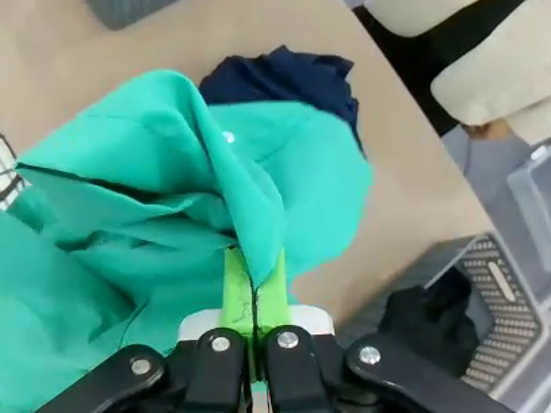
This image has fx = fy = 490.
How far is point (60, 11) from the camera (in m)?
0.702
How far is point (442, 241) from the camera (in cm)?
81.1
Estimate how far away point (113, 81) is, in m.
0.710
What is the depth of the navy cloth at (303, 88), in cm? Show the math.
Real size ~ 20.8 cm
Opposite edges: (218, 65), (358, 103)
Size in pixels = sqrt((358 - 218)**2 + (103 - 65)**2) = 145 px
Depth = focal length * real size / size in pixels = 490 * 20.8 / 145 = 70.3 cm
